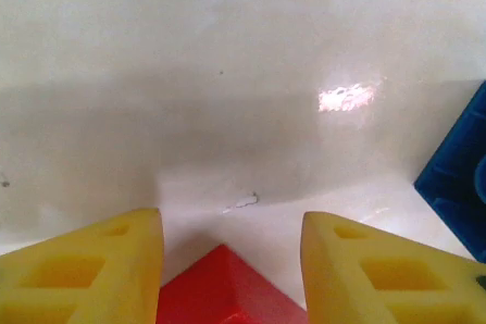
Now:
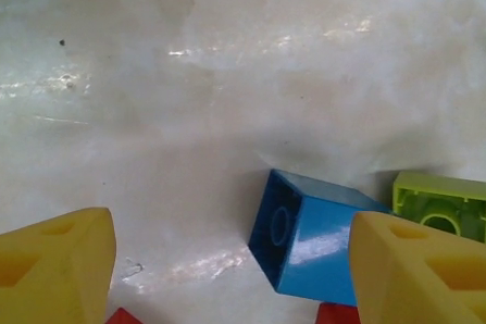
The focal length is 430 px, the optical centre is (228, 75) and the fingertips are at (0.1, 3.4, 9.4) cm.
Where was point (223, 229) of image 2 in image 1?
[385, 160]
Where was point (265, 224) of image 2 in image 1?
[458, 164]
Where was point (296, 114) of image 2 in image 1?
out of view
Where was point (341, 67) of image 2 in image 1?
out of view
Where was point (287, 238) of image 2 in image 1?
out of view
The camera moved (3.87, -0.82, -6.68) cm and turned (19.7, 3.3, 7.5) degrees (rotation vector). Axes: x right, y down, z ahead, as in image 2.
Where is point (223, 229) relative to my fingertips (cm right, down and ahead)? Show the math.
Match in image 1: (385, 160)
Lens distortion: small
Corrected for the turn = (385, 160) rotated by (-19.7, -3.3, -7.5) degrees = (397, 304)
Shift in x = 397 − 223 = 174 px
Pixels from centre = 397 − 228 = 169 px
Depth = (focal length × move right − pixels from centre × move ahead) / shift = (430 × 3.87 − 169 × (-6.68)) / 174 = (1664.1 − (-1128.92)) / 174 = 2793.02 / 174 = 16.1 cm
Right of the camera = (x − centre x) × depth / focal length = (223 − 228) × 16.1 / 430 = -0.2 cm
Down from the camera = (y − centre y) × depth / focal length = (229 − 75) × 16.1 / 430 = 5.8 cm
Offset = (right, down, depth) − fingertips = (-0.2, 5.8, 16.1) − (0.1, 3.4, 9.4) = (-0.3, 2.4, 6.7) cm
Would the fingertips close on that exact spot? no
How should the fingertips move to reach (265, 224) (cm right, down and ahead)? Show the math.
Match in image 1: (458, 164)
Lens distortion: small
Corrected for the turn = (458, 164) rotated by (-19.7, -3.3, -7.5) degrees = (475, 296)
Shift in x = 475 − 265 = 210 px
Pixels from centre = 475 − 228 = 247 px
Depth = (focal length × move right − pixels from centre × move ahead) / shift = (430 × 3.87 − 247 × (-6.68)) / 210 = (1664.1 − (-1649.96)) / 210 = 3314.06 / 210 = 15.8 cm
Right of the camera = (x − centre x) × depth / focal length = (265 − 228) × 15.8 / 430 = 1.4 cm
Down from the camera = (y − centre y) × depth / focal length = (224 − 75) × 15.8 / 430 = 5.5 cm
Offset = (right, down, depth) − fingertips = (1.4, 5.5, 15.8) − (0.1, 3.4, 9.4) = (1.3, 2.1, 6.4) cm
Would the fingertips close on that exact spot? no
